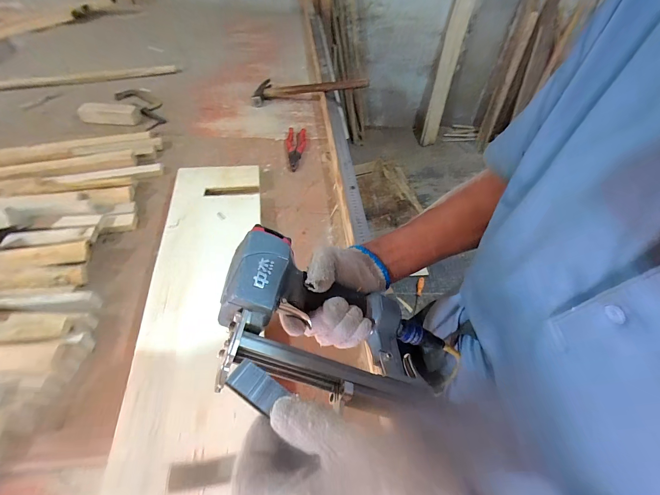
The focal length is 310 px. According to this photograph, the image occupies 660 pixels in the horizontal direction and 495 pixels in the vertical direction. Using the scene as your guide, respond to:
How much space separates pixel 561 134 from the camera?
24.6cm

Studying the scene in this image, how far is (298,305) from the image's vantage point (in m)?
0.307

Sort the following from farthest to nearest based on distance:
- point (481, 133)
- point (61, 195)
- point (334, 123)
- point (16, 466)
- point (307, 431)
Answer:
point (481, 133) > point (334, 123) > point (61, 195) > point (16, 466) > point (307, 431)

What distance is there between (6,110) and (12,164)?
1.571 ft

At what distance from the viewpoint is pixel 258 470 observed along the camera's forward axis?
0.635ft

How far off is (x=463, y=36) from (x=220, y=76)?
1.481 meters

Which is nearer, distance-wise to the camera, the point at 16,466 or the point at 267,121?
the point at 16,466

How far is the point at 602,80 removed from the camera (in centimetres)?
21.9

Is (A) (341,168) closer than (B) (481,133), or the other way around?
(A) (341,168)

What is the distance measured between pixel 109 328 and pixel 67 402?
0.400 ft

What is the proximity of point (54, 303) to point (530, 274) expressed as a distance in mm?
697

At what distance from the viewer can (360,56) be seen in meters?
1.782

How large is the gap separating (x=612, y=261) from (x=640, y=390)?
0.074m

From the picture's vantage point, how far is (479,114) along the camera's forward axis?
2149mm

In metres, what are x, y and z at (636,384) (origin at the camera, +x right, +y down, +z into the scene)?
(0.175, 0.078, 0.176)

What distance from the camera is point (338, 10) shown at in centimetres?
165.6

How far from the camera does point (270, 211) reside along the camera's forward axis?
28.58 inches

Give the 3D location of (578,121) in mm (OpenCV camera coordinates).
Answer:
(193, -98, 239)

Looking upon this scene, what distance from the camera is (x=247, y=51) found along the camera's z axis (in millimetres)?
1311

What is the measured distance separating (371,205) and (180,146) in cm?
110.5

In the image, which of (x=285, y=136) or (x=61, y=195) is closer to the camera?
(x=61, y=195)

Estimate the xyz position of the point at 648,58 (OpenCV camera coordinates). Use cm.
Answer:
(18.8, -11.2, 18.2)

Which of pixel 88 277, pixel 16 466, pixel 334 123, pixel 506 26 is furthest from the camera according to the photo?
pixel 506 26
